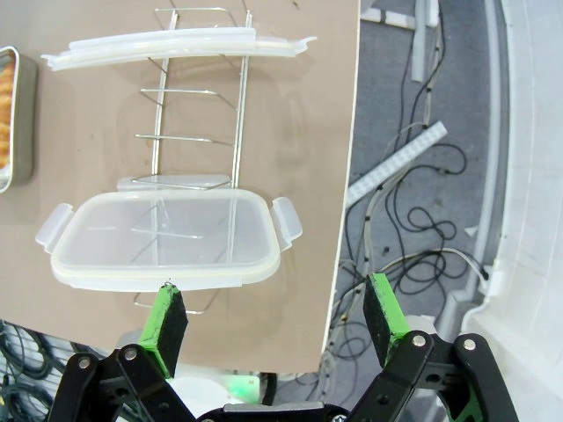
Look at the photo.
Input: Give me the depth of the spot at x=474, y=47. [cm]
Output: 112 cm.
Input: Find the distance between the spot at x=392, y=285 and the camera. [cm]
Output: 135 cm.
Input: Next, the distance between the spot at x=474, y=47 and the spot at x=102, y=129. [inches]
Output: 59 in.
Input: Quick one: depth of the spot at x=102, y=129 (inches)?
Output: 13 in.
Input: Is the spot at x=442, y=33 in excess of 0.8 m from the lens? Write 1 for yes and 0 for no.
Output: 1
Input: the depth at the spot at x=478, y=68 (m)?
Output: 1.14 m.
